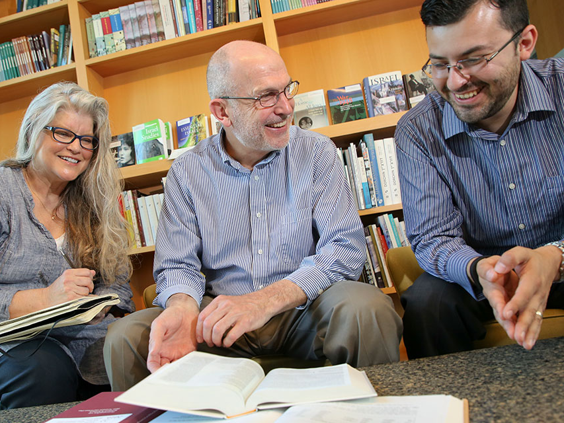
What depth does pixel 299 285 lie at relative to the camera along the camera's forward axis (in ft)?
3.89

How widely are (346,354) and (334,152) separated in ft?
2.24

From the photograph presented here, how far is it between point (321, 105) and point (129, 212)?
1.06 metres

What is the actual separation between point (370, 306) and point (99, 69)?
204 centimetres

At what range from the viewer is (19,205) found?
1.42m

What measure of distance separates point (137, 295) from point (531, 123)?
1.96 meters

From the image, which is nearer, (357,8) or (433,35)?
(433,35)

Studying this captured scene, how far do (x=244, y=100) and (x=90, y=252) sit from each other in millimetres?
727

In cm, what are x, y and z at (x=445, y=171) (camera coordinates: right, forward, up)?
(46, 129, 11)

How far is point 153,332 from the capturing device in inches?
40.0

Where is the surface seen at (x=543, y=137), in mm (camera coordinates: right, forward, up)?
(700, 1237, 197)

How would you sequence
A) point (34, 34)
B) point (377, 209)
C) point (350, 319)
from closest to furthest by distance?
point (350, 319)
point (377, 209)
point (34, 34)

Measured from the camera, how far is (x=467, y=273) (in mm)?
1054

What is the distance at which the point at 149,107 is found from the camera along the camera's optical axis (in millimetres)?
2499

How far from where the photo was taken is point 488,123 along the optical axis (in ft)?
4.27

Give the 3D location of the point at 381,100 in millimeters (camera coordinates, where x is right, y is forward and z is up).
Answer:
(460, 2125, 515)

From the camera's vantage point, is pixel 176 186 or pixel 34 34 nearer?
pixel 176 186

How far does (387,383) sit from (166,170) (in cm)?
162

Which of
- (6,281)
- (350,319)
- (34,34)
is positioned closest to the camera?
(350,319)

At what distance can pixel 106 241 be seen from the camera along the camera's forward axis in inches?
60.3

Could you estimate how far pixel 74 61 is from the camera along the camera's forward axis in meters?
2.38

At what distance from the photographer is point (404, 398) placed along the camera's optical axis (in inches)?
26.6

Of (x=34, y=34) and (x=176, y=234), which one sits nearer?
(x=176, y=234)
